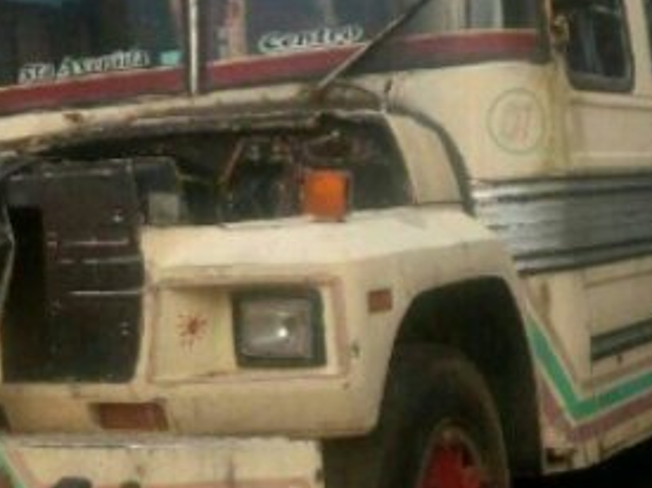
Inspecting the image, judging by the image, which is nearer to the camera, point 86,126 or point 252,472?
point 252,472

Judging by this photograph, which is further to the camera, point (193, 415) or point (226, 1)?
point (226, 1)

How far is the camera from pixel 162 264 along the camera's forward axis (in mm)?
3644

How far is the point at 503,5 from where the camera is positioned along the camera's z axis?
4709mm

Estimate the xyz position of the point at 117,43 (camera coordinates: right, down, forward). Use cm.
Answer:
(-72, -70, 512)

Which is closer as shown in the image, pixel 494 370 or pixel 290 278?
pixel 290 278

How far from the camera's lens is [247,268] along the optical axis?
11.7 ft

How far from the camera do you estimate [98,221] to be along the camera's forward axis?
3756 mm

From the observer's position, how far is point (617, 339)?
5.36m

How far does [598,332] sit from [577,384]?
0.97 feet

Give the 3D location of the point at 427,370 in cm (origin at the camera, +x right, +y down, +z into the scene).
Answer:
(28, 35, 409)

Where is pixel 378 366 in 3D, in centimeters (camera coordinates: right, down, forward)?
(13, 30, 366)

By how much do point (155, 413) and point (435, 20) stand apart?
5.58ft

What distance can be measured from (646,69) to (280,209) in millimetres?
2004

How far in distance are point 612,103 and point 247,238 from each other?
220 centimetres

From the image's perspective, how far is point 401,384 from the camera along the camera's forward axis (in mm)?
3969

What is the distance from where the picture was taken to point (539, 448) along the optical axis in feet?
15.7

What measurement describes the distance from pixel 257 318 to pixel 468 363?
930 mm

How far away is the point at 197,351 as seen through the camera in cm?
366

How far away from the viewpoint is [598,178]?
5.25 meters

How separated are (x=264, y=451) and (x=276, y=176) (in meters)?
1.21
